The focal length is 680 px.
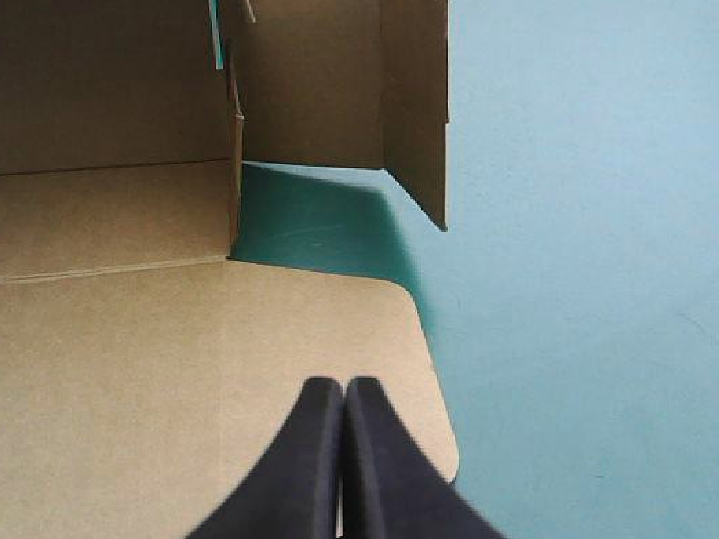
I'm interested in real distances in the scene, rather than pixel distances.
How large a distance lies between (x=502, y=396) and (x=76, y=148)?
10.91 inches

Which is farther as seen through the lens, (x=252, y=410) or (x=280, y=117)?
(x=280, y=117)

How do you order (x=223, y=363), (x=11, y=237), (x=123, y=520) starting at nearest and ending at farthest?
1. (x=123, y=520)
2. (x=223, y=363)
3. (x=11, y=237)

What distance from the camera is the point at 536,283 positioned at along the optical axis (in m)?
0.37

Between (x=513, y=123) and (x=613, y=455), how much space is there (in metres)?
0.26

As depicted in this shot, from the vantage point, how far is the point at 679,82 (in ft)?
1.73

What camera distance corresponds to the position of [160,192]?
405mm

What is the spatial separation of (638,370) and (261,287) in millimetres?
189

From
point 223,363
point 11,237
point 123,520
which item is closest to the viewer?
point 123,520

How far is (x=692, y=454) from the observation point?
0.30 m

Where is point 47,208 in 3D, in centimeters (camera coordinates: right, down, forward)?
(-18.0, -3.5, 38.8)

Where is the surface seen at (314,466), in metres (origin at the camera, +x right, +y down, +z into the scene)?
(-0.006, 0.025, 0.089)

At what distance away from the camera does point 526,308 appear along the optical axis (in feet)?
1.17

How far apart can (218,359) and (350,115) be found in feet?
0.55

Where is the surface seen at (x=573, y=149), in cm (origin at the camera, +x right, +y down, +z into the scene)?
(14.3, -8.0, 46.1)

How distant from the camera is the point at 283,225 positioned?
401 millimetres

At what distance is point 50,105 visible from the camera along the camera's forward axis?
36.6cm

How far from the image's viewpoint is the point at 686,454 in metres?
0.30

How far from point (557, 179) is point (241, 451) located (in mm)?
265

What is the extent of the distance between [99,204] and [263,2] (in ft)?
0.49

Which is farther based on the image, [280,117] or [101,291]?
[280,117]

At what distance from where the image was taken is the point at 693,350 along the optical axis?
337 mm

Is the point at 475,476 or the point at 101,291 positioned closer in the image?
the point at 475,476
